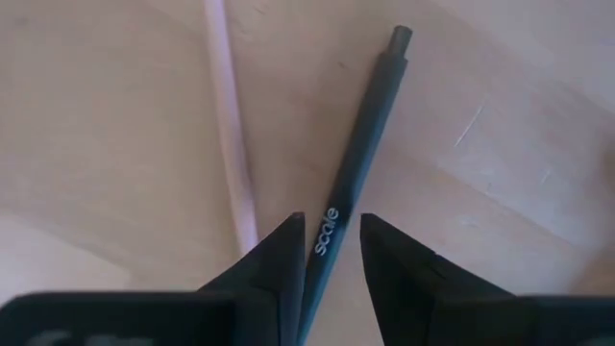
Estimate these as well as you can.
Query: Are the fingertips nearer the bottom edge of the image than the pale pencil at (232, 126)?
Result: Yes.
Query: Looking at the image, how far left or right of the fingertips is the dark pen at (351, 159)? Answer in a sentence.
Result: The side offset from the fingertips to the dark pen at (351, 159) works out to 0.005 m right.
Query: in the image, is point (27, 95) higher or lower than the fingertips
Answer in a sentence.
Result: Point (27, 95) is higher in the image.
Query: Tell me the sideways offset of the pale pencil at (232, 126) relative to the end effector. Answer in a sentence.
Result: Lining my fingers up with the pale pencil at (232, 126) takes a sideways move of 0.037 m left.
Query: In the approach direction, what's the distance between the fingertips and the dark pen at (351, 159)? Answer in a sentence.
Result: The approach depth from the fingertips to the dark pen at (351, 159) is about 0.009 m.
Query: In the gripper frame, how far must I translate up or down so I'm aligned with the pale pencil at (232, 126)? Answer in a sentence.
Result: Seen from the wrist camera, the pale pencil at (232, 126) sits off the gripper axis vertically, at 0.032 m up.
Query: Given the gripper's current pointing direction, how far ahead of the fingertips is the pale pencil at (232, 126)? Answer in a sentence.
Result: Projected onto the approach axis, the distance from the fingertips to the pale pencil at (232, 126) comes to 0.014 m.
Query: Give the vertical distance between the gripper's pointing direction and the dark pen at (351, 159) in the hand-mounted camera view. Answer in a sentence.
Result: To line the gripper up with the dark pen at (351, 159) in its own frame, it must move 0.021 m up.
